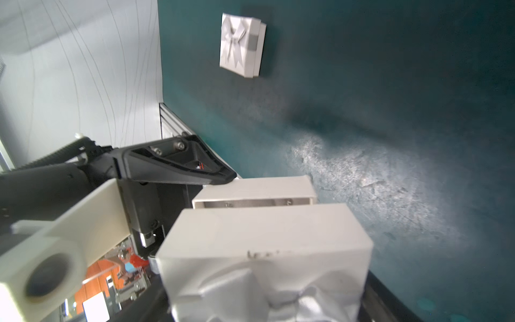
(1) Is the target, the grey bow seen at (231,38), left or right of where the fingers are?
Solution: left
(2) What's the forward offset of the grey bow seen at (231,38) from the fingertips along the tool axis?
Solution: 26.7 cm
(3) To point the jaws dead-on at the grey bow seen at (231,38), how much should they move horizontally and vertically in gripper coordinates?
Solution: left: 5.1 cm, up: 11.7 cm
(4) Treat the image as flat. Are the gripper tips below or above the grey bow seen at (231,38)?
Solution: below
